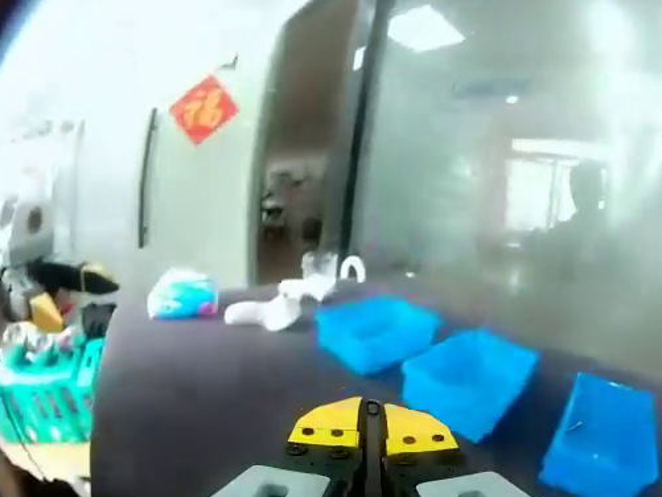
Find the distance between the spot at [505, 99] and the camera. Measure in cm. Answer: Depth: 46.1cm.
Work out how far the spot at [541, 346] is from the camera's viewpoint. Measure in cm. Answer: It's about 39.4cm away.
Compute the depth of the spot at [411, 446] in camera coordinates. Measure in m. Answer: Around 0.066m.
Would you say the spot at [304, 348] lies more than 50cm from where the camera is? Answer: no
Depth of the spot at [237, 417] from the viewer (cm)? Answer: Maybe 24.6cm.
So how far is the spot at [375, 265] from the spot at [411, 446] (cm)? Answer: Close to 76.5cm.
